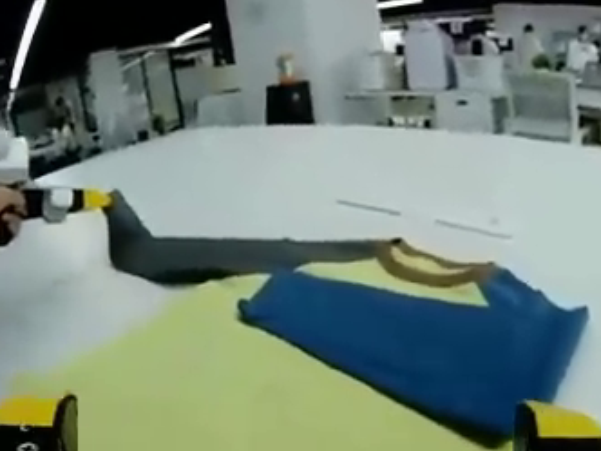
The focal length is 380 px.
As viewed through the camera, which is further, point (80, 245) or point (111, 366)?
point (80, 245)

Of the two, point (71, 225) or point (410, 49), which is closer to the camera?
point (71, 225)

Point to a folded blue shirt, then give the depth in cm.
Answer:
(422,346), 28.0 cm

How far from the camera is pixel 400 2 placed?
556.0cm

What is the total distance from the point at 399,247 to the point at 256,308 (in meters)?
0.186

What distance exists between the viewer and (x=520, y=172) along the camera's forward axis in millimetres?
636

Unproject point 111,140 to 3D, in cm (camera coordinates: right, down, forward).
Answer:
(-293.2, -133.2, 535.4)

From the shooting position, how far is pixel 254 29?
3.131 m

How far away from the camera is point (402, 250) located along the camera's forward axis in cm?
43.3

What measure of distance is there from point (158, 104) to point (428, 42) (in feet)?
15.760

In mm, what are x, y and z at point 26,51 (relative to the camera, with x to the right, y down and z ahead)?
(-3842, -2476, 3979)

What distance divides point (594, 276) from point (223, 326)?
0.388 metres

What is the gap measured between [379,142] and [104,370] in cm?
86.8

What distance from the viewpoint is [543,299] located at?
0.995ft

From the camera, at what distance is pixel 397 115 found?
3088mm

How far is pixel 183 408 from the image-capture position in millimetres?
257

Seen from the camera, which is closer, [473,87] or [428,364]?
[428,364]

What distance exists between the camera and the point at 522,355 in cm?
24.0
